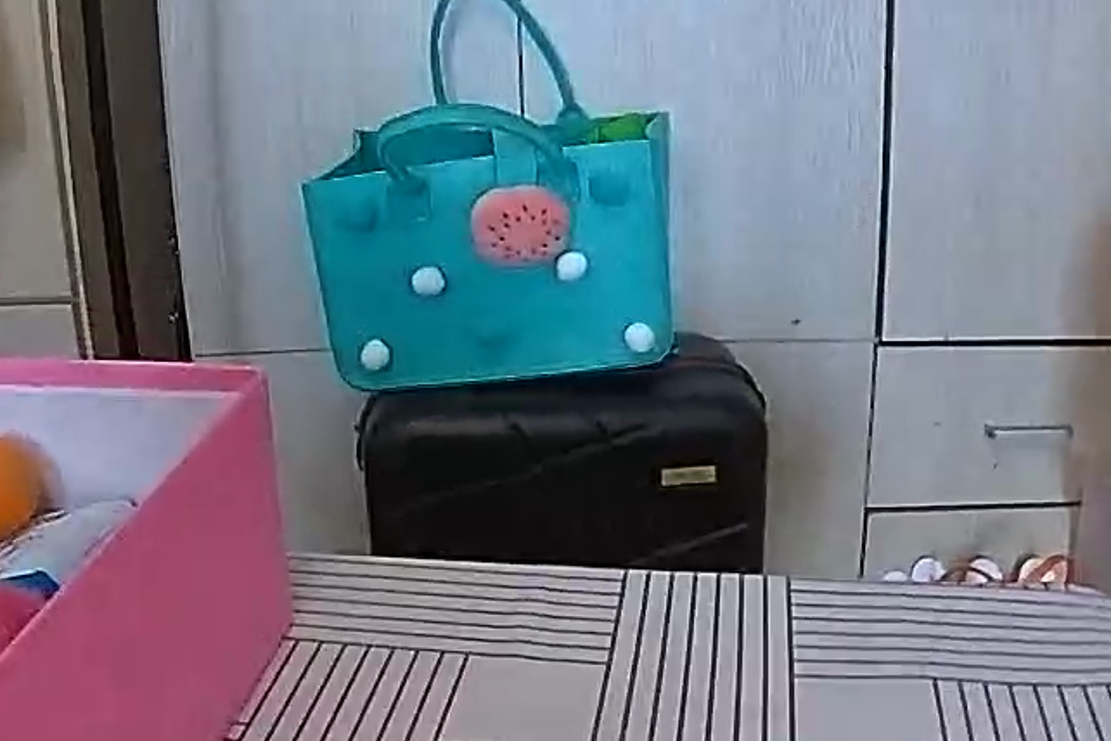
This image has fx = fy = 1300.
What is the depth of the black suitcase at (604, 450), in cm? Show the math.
Real span: about 35.5 cm
Opposite edges: (357, 441), (768, 456)
Apparent span = sqrt((768 - 357)^2 + (456 - 441)^2) = 411 px
Distance from the camera = focal length * real span / apparent span = 1300 * 35.5 / 411 = 112.3 cm
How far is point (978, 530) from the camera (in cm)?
139.5
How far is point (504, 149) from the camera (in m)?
1.046
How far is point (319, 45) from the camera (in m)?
1.167
